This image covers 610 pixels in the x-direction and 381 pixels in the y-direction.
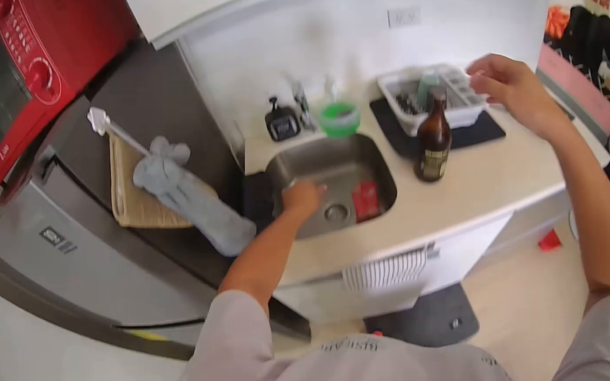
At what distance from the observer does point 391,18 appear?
2.344 feet

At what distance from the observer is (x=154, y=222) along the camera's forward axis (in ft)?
1.29

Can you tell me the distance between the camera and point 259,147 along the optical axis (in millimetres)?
963

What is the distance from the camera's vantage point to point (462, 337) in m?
1.08

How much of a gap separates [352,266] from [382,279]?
5.93 inches

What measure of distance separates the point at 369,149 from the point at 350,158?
0.255 feet

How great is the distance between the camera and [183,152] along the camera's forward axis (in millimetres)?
424

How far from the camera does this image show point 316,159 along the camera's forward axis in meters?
0.95

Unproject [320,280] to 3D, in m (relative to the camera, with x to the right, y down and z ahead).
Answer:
(0.043, 0.253, 0.734)

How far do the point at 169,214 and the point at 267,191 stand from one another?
1.544 ft

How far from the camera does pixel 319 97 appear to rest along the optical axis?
896 millimetres

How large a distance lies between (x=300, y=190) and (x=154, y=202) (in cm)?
30.3

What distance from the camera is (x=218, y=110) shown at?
0.93m

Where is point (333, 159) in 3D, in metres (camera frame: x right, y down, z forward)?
(0.101, -0.111, 0.947)

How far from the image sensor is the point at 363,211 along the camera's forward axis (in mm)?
895

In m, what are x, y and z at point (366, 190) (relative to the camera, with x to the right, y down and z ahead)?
(0.215, 0.001, 0.926)
